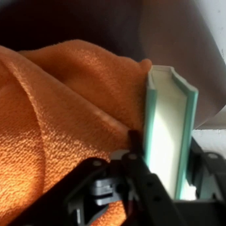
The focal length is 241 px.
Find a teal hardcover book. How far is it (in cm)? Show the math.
Pixel: (167, 115)
Edge pixels: (144, 131), (191, 133)
Size in pixels = √((191 - 144)² + (133 - 131)²) = 47 px
Real size ≈ 2.7 cm
Distance = focal length · real size / size in pixels = 241 · 2.7 / 47 = 13.8 cm
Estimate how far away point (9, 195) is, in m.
0.133
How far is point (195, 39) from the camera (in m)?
0.410
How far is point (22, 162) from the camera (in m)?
0.134
